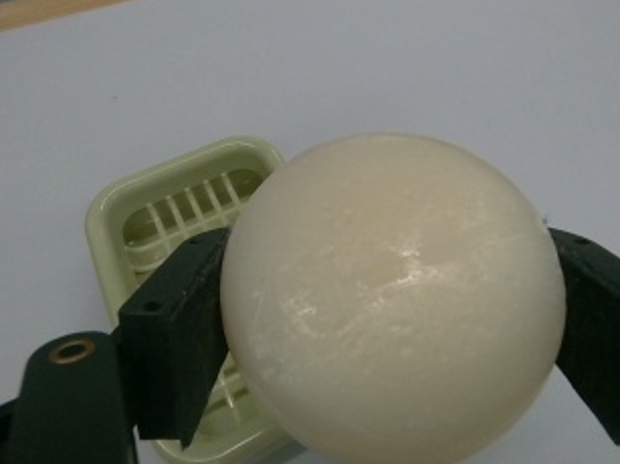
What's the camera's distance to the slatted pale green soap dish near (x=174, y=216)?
19.6 cm
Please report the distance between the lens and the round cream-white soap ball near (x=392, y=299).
6.9 cm
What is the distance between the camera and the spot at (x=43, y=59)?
27.7 cm
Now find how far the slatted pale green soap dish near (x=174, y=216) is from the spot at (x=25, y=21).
20.8 cm
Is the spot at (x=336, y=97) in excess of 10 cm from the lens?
yep
